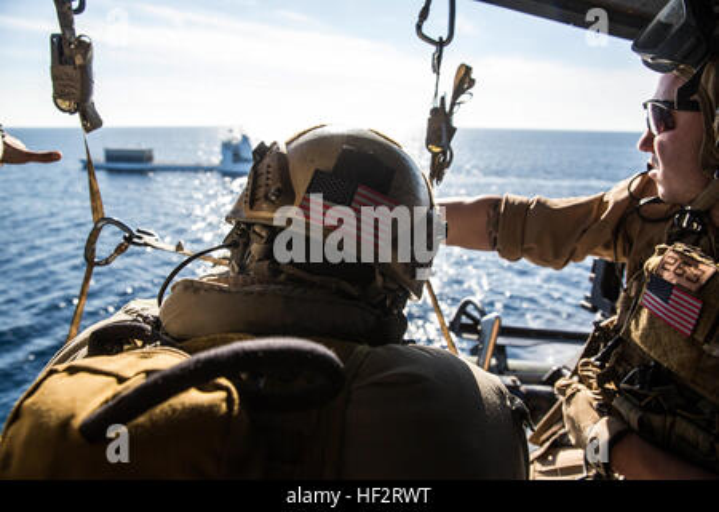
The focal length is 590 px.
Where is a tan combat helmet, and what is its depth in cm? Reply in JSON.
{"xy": [342, 186], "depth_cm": 72.3}
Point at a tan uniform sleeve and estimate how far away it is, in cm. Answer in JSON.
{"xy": [571, 226], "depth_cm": 107.4}
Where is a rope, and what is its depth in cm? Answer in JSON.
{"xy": [91, 242], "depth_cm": 97.9}
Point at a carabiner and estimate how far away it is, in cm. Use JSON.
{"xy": [95, 242], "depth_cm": 99.8}
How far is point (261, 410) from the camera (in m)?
0.545
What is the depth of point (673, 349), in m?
0.800
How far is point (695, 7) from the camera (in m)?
0.834
